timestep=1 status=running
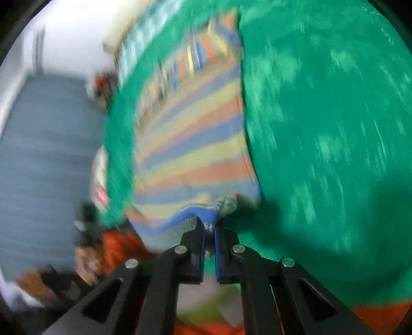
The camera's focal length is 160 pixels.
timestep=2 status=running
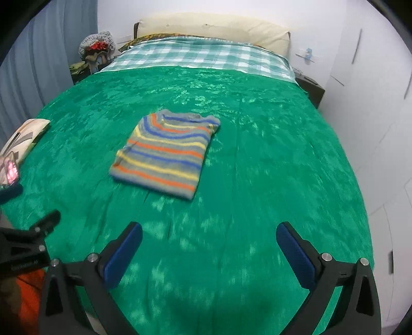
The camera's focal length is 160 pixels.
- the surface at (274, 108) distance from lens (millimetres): 567
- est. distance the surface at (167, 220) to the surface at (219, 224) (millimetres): 93
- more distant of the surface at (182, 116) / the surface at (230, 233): surface at (182, 116)
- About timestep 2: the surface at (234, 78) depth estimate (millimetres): 773
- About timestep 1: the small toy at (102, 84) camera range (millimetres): 1739
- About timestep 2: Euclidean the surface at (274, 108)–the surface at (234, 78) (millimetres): 365
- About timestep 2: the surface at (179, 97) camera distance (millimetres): 564
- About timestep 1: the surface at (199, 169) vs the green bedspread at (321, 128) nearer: green bedspread at (321, 128)
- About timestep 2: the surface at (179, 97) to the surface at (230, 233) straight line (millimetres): 532
